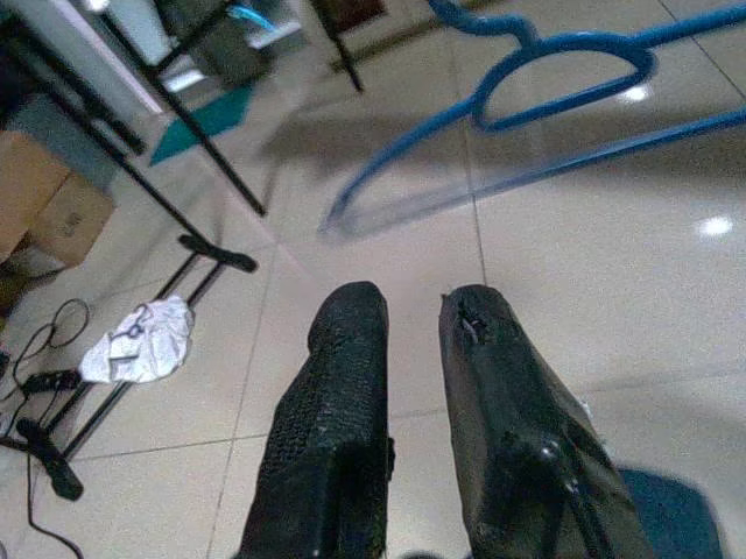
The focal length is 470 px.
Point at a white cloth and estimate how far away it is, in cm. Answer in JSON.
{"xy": [146, 348], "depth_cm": 112.3}
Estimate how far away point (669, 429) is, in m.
0.653
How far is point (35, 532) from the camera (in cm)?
98.5
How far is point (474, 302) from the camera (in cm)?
8.0
